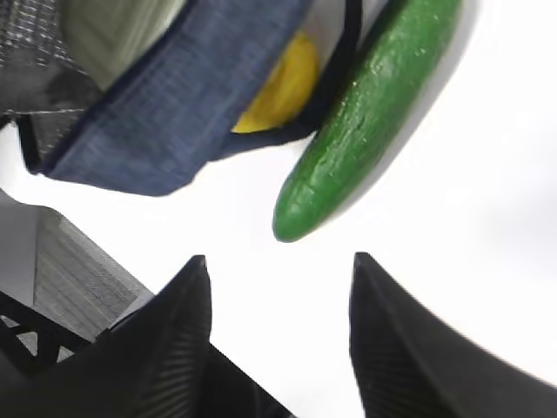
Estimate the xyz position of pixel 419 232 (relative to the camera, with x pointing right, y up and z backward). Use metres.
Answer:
(0.082, -0.023, -0.250)

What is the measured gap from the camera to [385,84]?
0.206 metres

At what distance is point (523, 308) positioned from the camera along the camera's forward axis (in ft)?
0.769

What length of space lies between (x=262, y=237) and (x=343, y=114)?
0.114m

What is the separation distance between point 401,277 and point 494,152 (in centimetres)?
8.9

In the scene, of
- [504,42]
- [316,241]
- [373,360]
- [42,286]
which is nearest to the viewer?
[373,360]

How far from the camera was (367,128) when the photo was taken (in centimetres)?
21.3

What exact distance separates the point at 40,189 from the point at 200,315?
13.35 inches

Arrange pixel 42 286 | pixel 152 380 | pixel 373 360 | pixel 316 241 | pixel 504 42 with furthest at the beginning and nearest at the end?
pixel 42 286 > pixel 316 241 > pixel 504 42 > pixel 373 360 > pixel 152 380

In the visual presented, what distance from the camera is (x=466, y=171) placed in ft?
0.770

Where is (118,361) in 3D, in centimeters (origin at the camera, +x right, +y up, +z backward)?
(-2.6, -2.7, -7.0)

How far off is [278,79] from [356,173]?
0.068m

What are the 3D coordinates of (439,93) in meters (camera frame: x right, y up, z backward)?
(0.086, 0.054, -0.234)

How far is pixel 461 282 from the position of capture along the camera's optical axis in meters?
0.246

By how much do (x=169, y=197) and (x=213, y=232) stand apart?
45mm

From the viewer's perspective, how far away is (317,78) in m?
0.247

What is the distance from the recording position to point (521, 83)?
21.7cm

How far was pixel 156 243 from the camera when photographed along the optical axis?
1.102ft

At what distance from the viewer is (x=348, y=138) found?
0.714 ft

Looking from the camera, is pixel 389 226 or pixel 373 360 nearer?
pixel 373 360

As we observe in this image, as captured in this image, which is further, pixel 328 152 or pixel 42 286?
pixel 42 286

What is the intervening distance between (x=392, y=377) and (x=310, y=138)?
7.84 inches
